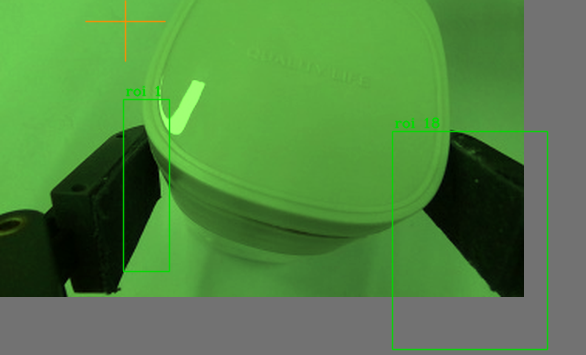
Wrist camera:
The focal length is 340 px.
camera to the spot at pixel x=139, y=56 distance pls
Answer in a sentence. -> From the lens, the spot at pixel x=139, y=56 is about 21.8 centimeters away.
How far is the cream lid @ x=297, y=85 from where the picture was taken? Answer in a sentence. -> From the lens, the cream lid @ x=297, y=85 is about 7.7 centimeters away.
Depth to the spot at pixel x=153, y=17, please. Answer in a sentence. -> The distance from the camera to the spot at pixel x=153, y=17 comes out to 23.0 centimeters.
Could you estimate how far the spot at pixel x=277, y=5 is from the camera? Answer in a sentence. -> Relative to the camera, the spot at pixel x=277, y=5 sits at a depth of 8.4 centimeters.
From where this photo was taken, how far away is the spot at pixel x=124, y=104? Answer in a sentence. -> The spot at pixel x=124, y=104 is at a depth of 20.5 centimeters.
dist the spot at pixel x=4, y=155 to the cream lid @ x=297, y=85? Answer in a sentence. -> As the crow flies, the spot at pixel x=4, y=155 to the cream lid @ x=297, y=85 is 19.2 centimeters.
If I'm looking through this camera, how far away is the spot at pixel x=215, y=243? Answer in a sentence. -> The distance from the camera to the spot at pixel x=215, y=243 comes out to 17.9 centimeters.
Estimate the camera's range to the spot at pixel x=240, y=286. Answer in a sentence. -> The distance between the lens and the spot at pixel x=240, y=286 is 17.3 centimeters.
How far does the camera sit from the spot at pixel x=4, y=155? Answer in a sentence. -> The camera sees the spot at pixel x=4, y=155 at a depth of 18.7 centimeters.
